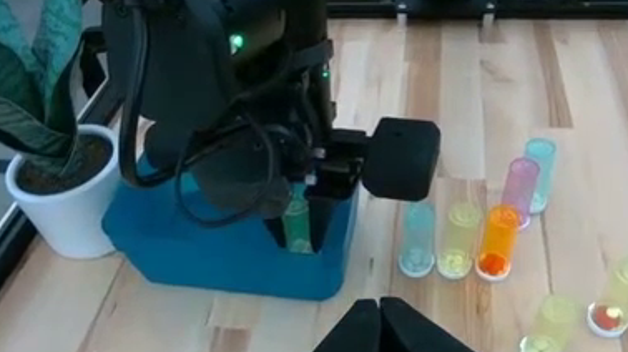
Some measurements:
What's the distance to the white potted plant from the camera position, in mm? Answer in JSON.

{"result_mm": 428}

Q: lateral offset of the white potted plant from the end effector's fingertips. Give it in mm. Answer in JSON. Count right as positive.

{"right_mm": -226}

